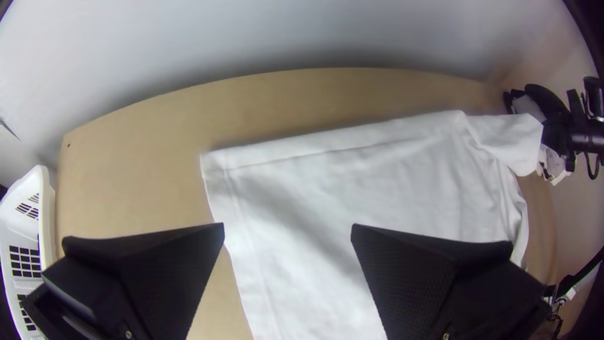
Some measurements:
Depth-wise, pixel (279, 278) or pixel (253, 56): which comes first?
Pixel (279, 278) sits closer.
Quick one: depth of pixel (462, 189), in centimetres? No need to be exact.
The camera is 24 centimeters from pixel (462, 189).
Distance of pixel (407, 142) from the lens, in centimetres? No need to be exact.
The camera is 25 centimeters from pixel (407, 142).
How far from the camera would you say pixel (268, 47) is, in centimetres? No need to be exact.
I'd estimate 34 centimeters.
